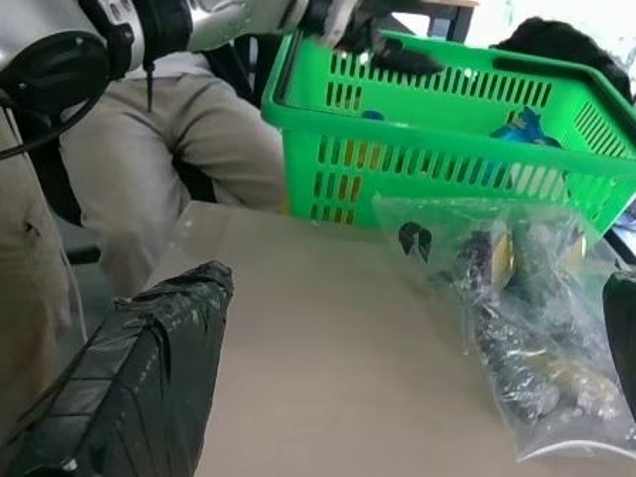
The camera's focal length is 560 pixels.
<question>Need the closer of point column 379, row 259 and point column 117, row 368 to the camera.</question>
<answer>Looks like point column 117, row 368.</answer>
<question>Need the closer of point column 39, row 297 and point column 119, row 375 to the camera.</question>
<answer>Looks like point column 119, row 375.</answer>
<question>Need the closer of point column 57, row 290 and point column 547, row 234 to the camera.</question>
<answer>Looks like point column 547, row 234.</answer>
